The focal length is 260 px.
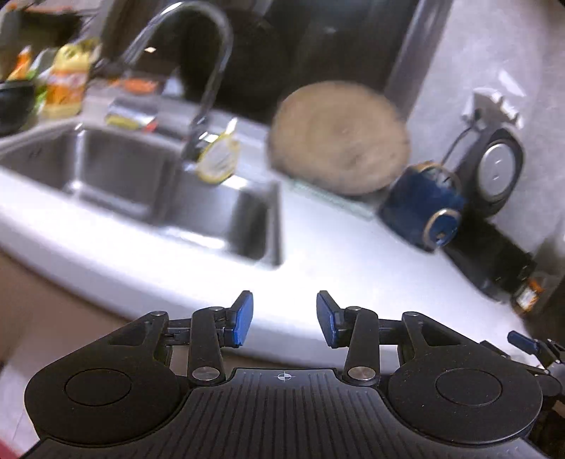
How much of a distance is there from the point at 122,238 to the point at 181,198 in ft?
1.289

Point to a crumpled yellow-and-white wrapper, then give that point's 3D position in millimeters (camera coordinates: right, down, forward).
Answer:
(219, 159), at (-155, -180, 614)

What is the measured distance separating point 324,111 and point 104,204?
2.246 feet

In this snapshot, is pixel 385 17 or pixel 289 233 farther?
pixel 385 17

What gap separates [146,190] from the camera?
0.661 metres

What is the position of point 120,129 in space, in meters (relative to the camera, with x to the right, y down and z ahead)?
(-0.474, -0.301, 0.623)

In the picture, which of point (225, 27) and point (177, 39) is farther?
point (177, 39)

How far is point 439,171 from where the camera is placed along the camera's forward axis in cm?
63.8

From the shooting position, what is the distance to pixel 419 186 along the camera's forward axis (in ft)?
2.011

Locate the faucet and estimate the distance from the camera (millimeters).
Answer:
(218,72), 533 millimeters

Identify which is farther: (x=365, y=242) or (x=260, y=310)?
(x=365, y=242)

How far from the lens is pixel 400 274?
0.485 meters

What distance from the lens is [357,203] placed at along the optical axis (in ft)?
2.479

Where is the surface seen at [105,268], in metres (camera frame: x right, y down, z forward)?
(-0.184, 0.037, 0.227)

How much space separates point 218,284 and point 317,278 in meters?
0.149

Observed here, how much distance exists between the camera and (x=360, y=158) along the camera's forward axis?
704 millimetres

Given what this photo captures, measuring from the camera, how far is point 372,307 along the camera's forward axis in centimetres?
35.6

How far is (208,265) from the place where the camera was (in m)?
0.303

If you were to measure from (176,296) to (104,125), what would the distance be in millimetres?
686
